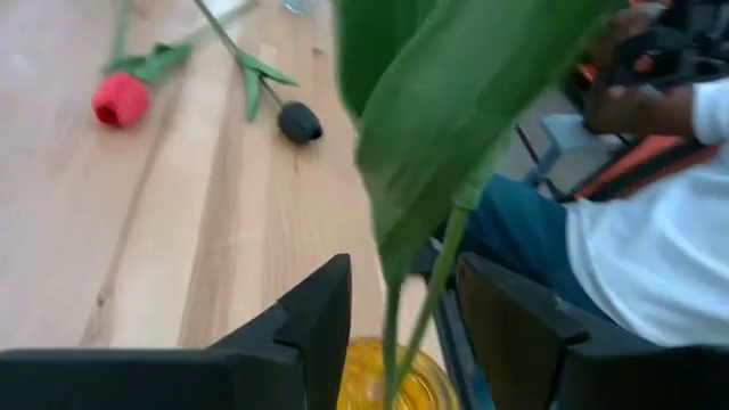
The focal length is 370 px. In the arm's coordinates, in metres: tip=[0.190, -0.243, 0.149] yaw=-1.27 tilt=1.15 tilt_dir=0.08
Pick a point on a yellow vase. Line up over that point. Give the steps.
Yellow vase: pixel (426, 392)
Where the gripper would land: (264, 407)
Gap right in the image ~ 0.050 m
Gap up in the image ~ -0.009 m, ignoring height (the point only appears above the landing spot because of the viewpoint)
Image right, in the arm's axes = (cos(yaw), sin(yaw)) = (cos(-1.27), sin(-1.27)) = (0.296, -0.955)
Image up, in the arm's axes = (-sin(yaw), cos(yaw)) = (0.955, 0.296)
Move = gap right * image right + gap up * image up = 0.050 * (0.296, -0.955) + (-0.009) * (0.955, 0.296) = (0.006, -0.050) m
Goal = tip + move = (0.190, -0.243) + (0.006, -0.050) = (0.196, -0.293) m
Distance to move = sqrt(0.006**2 + (-0.050)**2) = 0.050 m
Lined up already (within 0.02 m)? 0.050 >= 0.02, so no
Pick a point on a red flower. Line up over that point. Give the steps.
Red flower: pixel (122, 98)
Where the gripper would land: (264, 407)
Gap right in the image ~ -0.156 m
Gap up in the image ~ 0.193 m
Image right, in the arm's axes = (cos(yaw), sin(yaw)) = (cos(-1.27), sin(-1.27)) = (0.296, -0.955)
Image up, in the arm's axes = (-sin(yaw), cos(yaw)) = (0.955, 0.296)
Move = gap right * image right + gap up * image up = -0.156 * (0.296, -0.955) + 0.193 * (0.955, 0.296) = (0.138, 0.206) m
Goal = tip + move = (0.190, -0.243) + (0.138, 0.206) = (0.328, -0.037) m
Distance to move = sqrt(0.138**2 + 0.206**2) = 0.248 m
Lined up already (within 0.02 m)? 0.248 >= 0.02, so no
